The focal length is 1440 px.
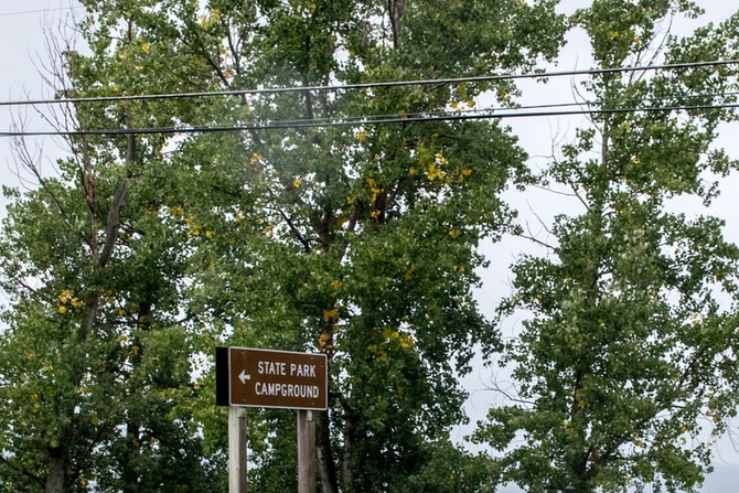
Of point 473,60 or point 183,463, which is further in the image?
point 183,463

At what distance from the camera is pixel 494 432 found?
32927 millimetres

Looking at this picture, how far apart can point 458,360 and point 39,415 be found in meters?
11.4

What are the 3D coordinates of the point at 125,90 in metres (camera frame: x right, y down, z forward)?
(-6.04, -3.83, 37.11)

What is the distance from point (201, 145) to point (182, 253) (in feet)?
30.7

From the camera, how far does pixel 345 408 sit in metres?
34.9

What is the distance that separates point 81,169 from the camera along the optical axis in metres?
42.3

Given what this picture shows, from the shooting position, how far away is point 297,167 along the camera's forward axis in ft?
107

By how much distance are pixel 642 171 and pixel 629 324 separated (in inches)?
170

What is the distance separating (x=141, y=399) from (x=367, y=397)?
9464 millimetres

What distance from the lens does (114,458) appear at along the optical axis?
141 feet

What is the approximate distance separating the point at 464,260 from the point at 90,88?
494 inches

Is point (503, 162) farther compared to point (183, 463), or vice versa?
point (183, 463)

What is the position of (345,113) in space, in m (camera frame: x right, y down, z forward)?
(-0.51, -3.01, 33.27)

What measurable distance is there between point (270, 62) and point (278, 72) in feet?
0.93

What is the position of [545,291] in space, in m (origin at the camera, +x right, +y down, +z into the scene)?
(4.22, 1.07, 34.35)

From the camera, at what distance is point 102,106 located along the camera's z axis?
4046 cm

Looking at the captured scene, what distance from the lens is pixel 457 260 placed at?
32725mm

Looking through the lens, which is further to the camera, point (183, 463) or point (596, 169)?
point (183, 463)

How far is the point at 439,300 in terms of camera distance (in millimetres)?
34707

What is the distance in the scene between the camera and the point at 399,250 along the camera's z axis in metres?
31.9
